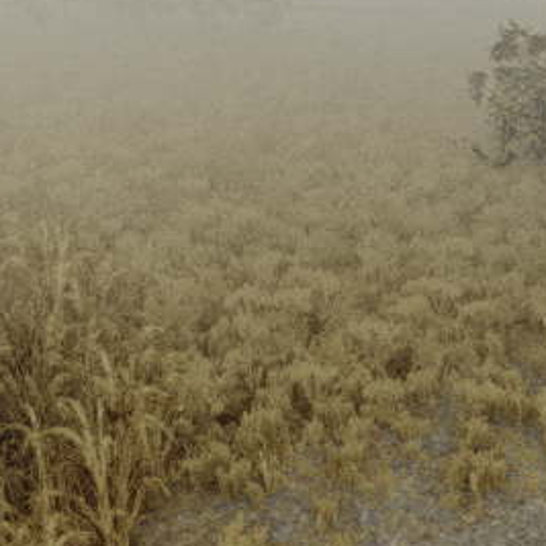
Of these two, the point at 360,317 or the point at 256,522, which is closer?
the point at 256,522

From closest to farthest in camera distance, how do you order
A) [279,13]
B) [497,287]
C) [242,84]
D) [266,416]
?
[266,416] < [497,287] < [242,84] < [279,13]

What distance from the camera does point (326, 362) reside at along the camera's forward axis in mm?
7736

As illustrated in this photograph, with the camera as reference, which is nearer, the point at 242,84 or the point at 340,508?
the point at 340,508

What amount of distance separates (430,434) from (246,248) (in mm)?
4826

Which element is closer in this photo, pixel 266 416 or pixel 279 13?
pixel 266 416

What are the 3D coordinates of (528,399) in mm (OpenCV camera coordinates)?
(2747, 1323, 6942)

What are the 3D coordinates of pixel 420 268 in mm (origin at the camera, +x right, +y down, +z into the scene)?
(2310, -97, 10020)

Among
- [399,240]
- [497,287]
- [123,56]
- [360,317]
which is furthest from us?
[123,56]

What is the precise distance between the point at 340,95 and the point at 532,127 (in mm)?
8006

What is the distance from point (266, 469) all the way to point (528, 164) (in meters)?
10.8

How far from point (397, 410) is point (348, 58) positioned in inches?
967

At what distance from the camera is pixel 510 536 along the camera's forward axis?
579 centimetres

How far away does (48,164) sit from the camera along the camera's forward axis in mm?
14259

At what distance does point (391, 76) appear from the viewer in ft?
80.8

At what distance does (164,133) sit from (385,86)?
9.45 metres

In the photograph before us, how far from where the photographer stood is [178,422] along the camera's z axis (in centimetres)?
694

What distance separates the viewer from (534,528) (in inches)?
230

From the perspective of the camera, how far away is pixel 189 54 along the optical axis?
2593cm

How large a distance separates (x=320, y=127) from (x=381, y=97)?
489cm

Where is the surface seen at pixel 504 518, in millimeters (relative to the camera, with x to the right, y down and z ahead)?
(2077, 2126, 5963)

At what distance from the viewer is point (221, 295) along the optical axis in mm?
8939
